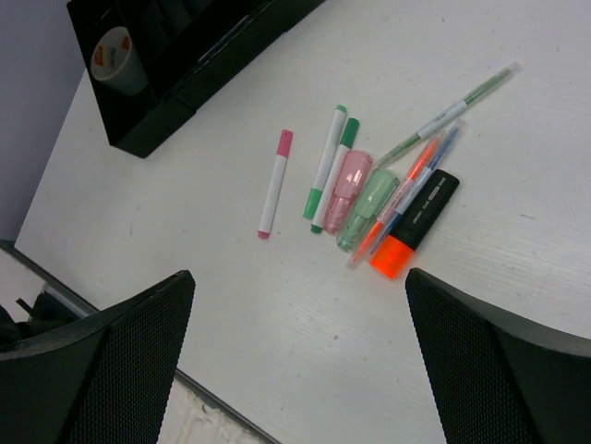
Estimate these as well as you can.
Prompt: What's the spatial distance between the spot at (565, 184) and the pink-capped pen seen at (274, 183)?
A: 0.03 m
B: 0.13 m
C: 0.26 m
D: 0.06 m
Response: C

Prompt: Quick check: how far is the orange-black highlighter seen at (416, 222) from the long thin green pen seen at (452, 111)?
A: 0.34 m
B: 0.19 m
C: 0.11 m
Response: C

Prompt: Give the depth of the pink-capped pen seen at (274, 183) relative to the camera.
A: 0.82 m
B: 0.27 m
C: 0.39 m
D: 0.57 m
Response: C

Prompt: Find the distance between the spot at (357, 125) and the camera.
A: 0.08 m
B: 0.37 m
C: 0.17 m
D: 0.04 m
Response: B

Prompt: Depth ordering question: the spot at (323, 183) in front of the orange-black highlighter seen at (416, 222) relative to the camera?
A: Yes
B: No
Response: B

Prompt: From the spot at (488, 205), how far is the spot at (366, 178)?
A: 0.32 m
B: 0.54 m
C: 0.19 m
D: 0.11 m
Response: D

